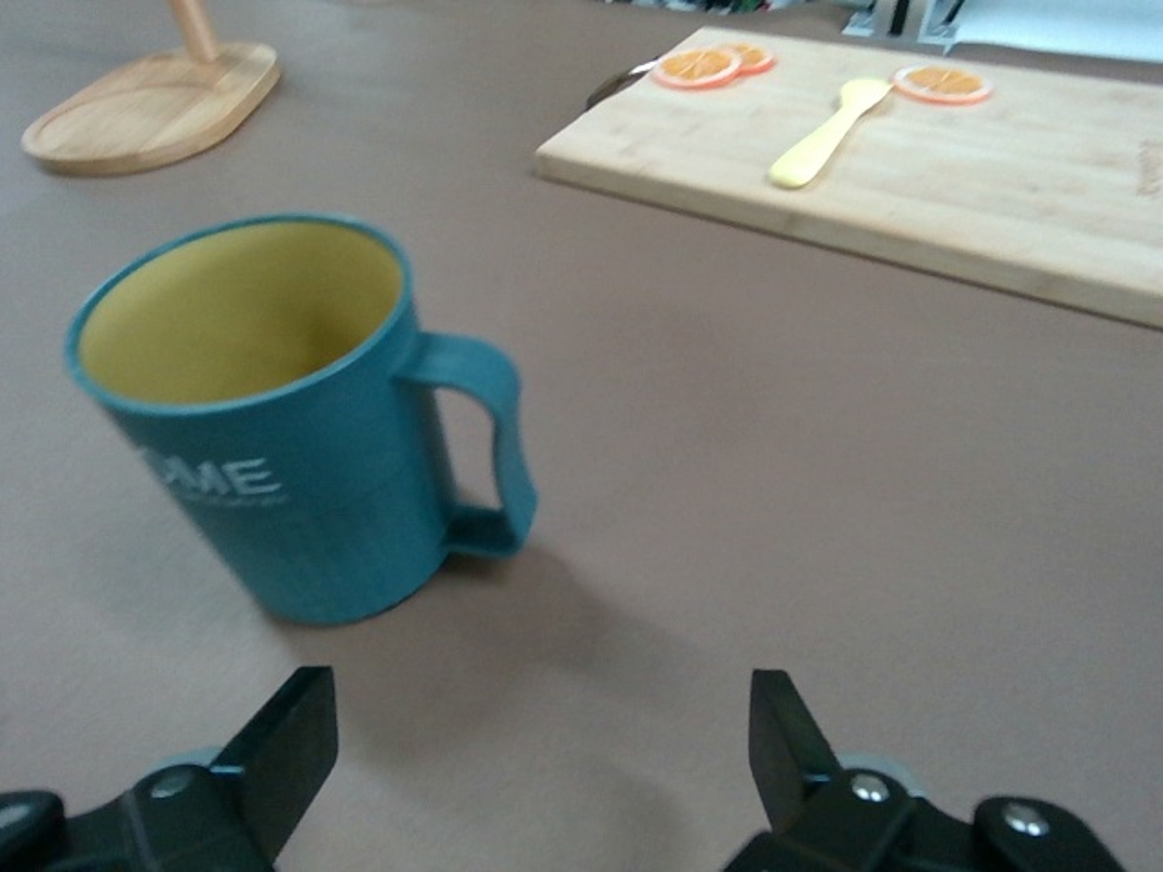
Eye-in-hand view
Query: how long is the mug
A) 12 centimetres B) 6 centimetres C) 22 centimetres
Result: A) 12 centimetres
Query: check: width of the mug < 3.2 centimetres?
A) No B) Yes
Result: A) No
Query: Length of the straight line joining the mug @ [257, 353] and the rectangular wooden cutting board @ [1023, 191]?
A) 24 centimetres B) 36 centimetres C) 55 centimetres D) 16 centimetres
Result: B) 36 centimetres
Query: What depth does the camera see the mug at?
A) 23 centimetres B) 7 centimetres C) 12 centimetres
Result: A) 23 centimetres
